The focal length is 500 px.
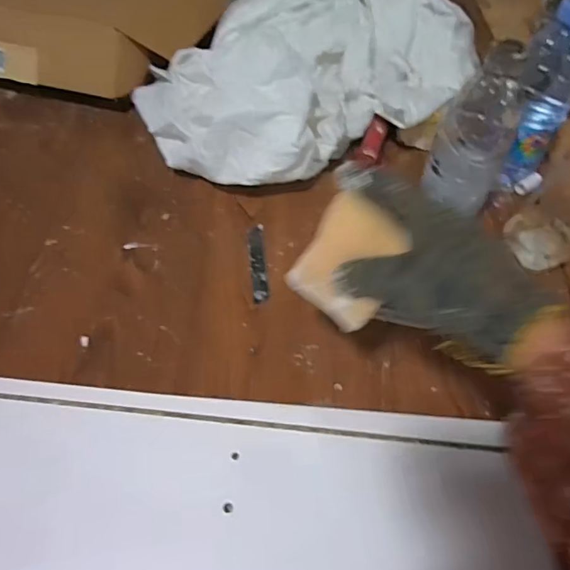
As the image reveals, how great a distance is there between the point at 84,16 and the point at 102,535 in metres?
0.805

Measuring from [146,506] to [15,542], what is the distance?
8.5 centimetres

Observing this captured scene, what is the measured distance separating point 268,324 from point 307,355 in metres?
0.048

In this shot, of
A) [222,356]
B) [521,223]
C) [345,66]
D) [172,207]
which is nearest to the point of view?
[222,356]

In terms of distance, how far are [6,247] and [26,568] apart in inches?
13.13

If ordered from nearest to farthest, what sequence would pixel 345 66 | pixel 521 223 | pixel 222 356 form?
pixel 222 356 < pixel 521 223 < pixel 345 66

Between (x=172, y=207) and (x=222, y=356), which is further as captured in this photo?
(x=172, y=207)

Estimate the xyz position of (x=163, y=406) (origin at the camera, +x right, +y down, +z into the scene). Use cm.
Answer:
(-9.0, 8.9, 36.5)

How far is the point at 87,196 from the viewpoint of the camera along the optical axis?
573 mm

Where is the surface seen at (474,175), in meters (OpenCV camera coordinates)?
(0.182, -0.106, 0.484)

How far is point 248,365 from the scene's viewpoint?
44.9cm

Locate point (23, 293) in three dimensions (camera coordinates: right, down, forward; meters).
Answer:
(-0.269, 0.009, 0.497)

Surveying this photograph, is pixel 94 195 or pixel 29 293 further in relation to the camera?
pixel 94 195

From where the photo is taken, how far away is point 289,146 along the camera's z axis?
0.508m

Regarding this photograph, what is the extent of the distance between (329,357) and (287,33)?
425 millimetres

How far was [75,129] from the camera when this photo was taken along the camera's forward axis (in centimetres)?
64.5

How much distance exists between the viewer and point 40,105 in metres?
0.675

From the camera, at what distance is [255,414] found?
14.23 inches

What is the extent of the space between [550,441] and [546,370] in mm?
35

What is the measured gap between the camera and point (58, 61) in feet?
2.057

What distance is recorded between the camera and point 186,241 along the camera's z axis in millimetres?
530

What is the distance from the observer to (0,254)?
523mm
